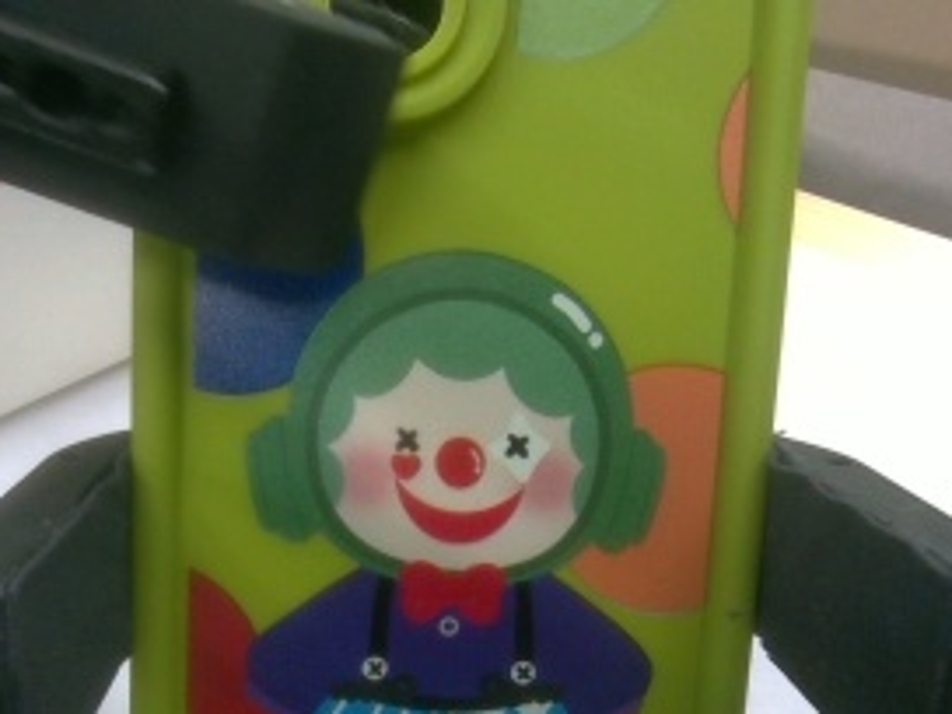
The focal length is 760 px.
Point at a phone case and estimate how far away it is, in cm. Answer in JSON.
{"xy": [453, 425], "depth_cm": 7.9}
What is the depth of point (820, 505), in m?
0.074
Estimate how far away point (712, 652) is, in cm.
8.2
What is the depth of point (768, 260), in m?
0.078
